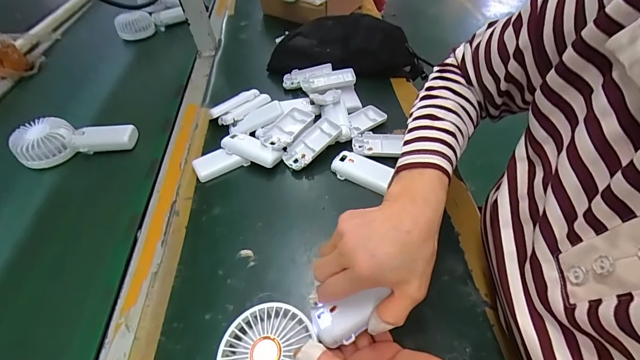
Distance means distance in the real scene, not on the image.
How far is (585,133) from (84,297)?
27.31 inches

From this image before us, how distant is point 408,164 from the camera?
304 mm

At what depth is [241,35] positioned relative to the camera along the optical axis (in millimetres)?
845

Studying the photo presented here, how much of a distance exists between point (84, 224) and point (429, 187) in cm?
57.0

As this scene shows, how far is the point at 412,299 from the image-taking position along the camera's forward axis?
0.825ft

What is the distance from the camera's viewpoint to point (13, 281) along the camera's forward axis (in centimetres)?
50.8

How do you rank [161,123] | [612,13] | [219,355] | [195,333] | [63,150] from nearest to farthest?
[612,13]
[219,355]
[195,333]
[63,150]
[161,123]

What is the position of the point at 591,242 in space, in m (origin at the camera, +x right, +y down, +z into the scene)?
(0.177, 0.041, 0.209)

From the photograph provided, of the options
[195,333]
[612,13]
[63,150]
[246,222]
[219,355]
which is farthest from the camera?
[63,150]

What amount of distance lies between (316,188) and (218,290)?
0.182 m

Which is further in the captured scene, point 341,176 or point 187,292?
point 341,176

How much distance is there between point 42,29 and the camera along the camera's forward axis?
0.883m

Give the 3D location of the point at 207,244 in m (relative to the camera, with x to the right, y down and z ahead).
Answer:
(-0.140, 0.080, 0.401)

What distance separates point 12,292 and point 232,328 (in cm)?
45.8

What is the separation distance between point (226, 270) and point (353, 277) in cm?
18.6

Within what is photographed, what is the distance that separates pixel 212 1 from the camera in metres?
1.402

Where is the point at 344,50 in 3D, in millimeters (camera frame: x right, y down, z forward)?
(48, -255, 635)

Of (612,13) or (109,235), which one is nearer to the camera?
(612,13)

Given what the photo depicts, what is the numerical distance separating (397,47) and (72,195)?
666 millimetres

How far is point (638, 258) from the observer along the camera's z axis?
0.182m

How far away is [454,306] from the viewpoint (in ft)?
1.089

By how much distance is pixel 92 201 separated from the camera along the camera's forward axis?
1.800ft
